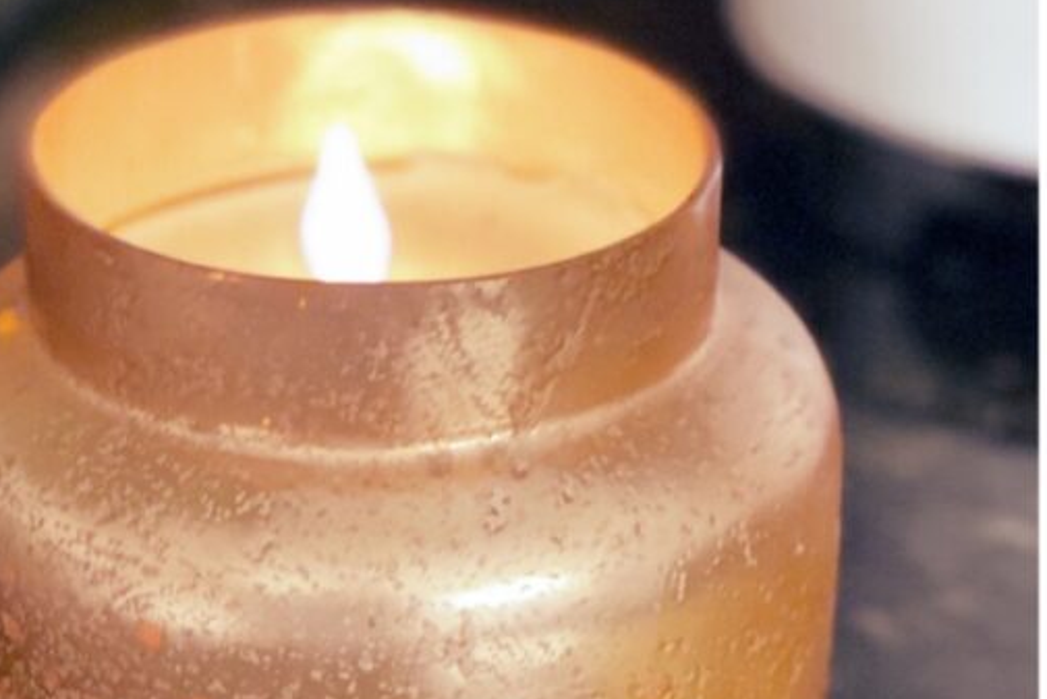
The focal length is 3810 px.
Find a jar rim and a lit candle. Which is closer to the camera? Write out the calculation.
Jar rim: at (316, 110), depth ≈ 54.8 cm
Lit candle: at (374, 509), depth ≈ 46.2 cm
Depths: 46.2 < 54.8
Closer: lit candle
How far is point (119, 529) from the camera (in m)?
0.47
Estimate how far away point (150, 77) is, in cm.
52.8
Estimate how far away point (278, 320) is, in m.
0.46
